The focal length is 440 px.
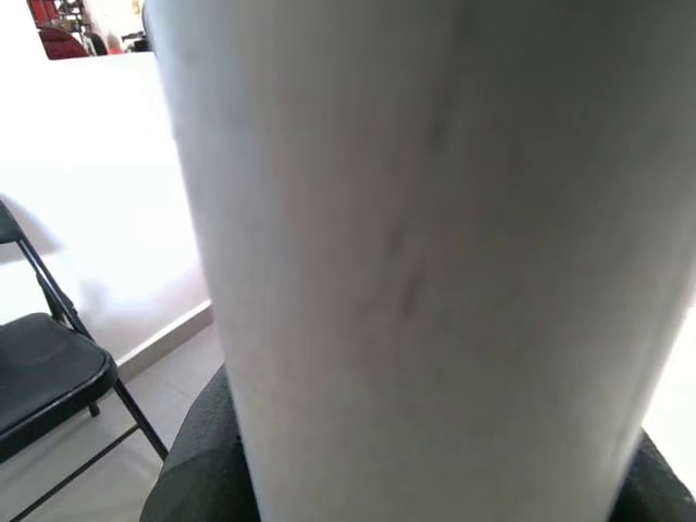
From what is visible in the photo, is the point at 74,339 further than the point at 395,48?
Yes

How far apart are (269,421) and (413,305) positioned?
2.9 cm

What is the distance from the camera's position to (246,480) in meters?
0.07

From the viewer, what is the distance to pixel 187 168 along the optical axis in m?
0.06

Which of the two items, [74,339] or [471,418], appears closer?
[471,418]

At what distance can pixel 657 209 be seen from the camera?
0.05m

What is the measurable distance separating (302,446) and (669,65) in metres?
0.06

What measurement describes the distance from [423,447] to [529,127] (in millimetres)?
40

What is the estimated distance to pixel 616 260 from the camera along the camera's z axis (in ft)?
0.16

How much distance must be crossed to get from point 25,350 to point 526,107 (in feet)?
3.28

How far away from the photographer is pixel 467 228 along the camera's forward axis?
0.149 ft

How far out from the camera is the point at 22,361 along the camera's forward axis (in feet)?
2.57

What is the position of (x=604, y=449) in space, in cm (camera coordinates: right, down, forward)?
(3.5, 2.7, 6.1)

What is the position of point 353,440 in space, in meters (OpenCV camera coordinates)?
(0.000, 0.024, 0.058)

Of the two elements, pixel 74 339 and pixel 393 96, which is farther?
pixel 74 339

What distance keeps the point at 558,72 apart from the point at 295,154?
0.03 metres

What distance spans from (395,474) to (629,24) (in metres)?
0.06

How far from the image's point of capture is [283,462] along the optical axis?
0.207 ft

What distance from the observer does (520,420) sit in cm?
5.5

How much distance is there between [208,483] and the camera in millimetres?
61

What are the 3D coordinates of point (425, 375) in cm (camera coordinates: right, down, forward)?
(0.9, 1.4, 5.2)
